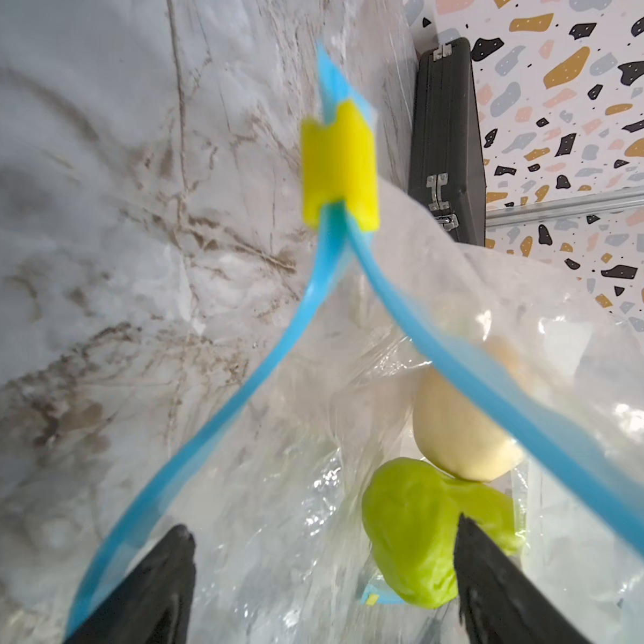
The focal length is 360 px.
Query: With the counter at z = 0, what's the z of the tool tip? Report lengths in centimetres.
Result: around 6.7cm
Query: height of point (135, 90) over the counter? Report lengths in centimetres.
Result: around 0.0cm
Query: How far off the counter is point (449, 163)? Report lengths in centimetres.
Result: around 4.7cm
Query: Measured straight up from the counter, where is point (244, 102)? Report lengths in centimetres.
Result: around 0.0cm
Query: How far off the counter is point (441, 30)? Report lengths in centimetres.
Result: around 2.6cm
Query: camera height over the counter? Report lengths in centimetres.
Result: around 11.1cm
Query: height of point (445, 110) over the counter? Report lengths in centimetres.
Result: around 4.0cm
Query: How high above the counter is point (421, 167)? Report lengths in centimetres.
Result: around 1.5cm
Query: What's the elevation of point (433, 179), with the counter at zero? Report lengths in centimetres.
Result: around 3.0cm
